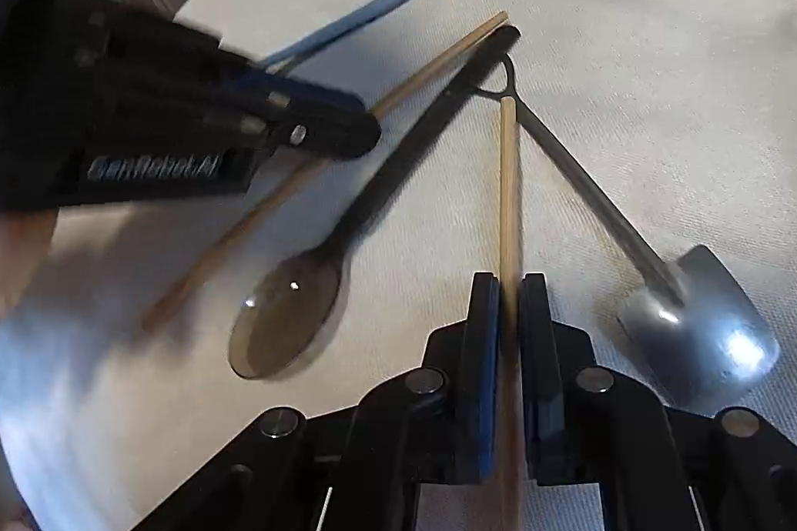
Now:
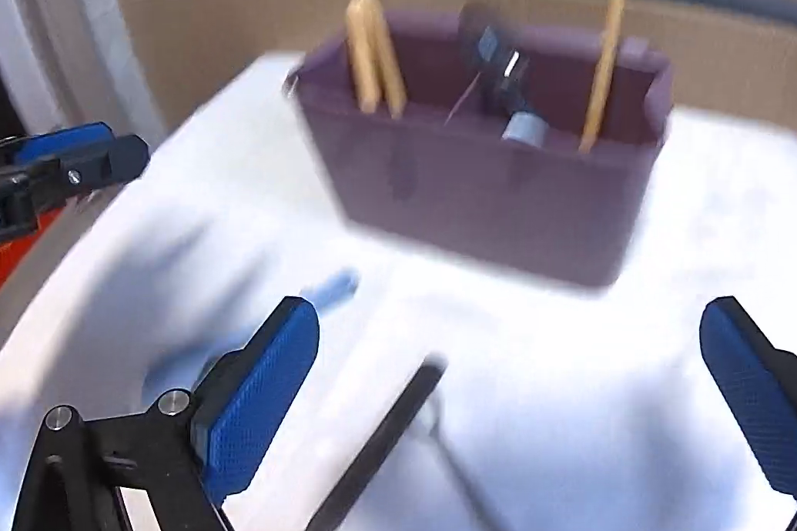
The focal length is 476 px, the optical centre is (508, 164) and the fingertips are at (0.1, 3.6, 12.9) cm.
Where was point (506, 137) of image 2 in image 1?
out of view
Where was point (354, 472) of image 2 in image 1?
[408, 150]
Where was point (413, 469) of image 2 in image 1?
[483, 138]
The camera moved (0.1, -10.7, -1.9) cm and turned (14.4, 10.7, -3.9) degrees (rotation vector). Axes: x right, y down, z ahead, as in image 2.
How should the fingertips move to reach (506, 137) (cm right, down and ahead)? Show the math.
Match in image 1: out of view, so can't triangulate
Depth by eye: about 19.3 cm
Right of the camera = (x - centre x) * depth / focal length = (506 - 508) * 19.3 / 476 = -0.1 cm
Down from the camera = (y - centre y) * depth / focal length = (137 - 164) * 19.3 / 476 = -1.1 cm
Offset = (right, down, depth) - fingertips = (-0.1, -1.1, 19.3) - (0.1, 3.6, 12.9) = (-0.2, -4.7, 6.4) cm
Between the fingers? no
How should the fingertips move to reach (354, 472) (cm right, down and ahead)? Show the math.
Match in image 1: (408, 150)
Lens distortion: too large to triangulate
Depth by eye: about 17.6 cm
Right of the camera: about -7.1 cm
Down from the camera: about 14.1 cm
Offset = (right, down, depth) - fingertips = (-7.1, 14.1, 17.6) - (0.1, 3.6, 12.9) = (-7.2, 10.5, 4.7) cm
Between the fingers? no
